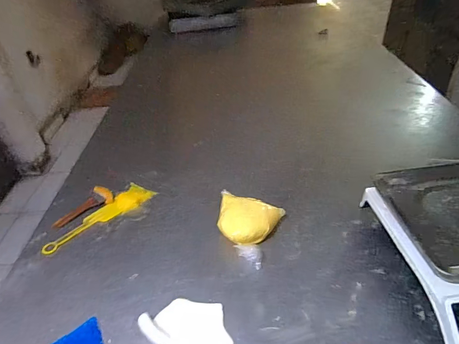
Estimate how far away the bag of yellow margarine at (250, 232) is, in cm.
68.1
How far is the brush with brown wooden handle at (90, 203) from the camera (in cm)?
79.0
